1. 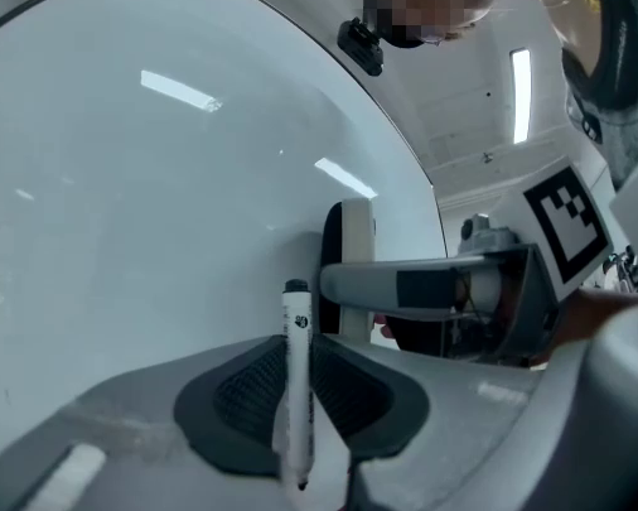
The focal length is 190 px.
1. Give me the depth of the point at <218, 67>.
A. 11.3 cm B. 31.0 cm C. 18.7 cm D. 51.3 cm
A
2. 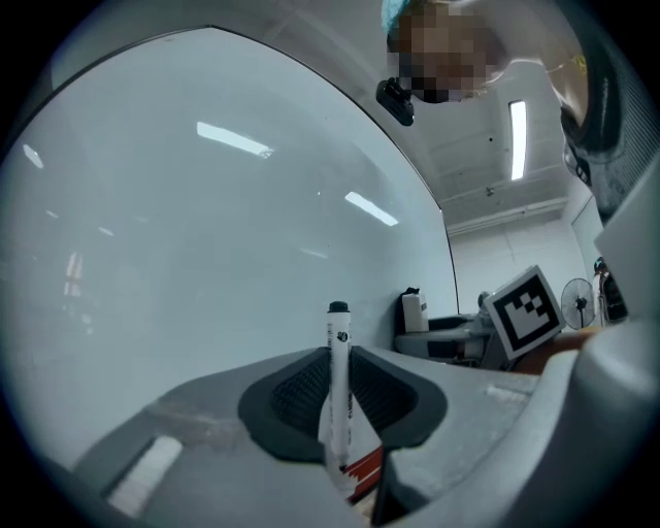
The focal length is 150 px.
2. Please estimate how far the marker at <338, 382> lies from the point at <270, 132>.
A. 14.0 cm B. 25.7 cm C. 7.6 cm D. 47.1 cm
B
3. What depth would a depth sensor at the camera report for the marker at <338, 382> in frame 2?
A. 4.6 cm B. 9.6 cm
B
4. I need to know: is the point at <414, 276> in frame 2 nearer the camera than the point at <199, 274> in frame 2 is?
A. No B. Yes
A
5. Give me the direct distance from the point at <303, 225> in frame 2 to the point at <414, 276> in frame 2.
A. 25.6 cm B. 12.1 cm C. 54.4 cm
A
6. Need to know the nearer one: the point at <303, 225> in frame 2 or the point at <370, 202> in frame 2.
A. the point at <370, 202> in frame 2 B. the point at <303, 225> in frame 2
B
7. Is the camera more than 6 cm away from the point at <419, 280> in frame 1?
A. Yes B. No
A
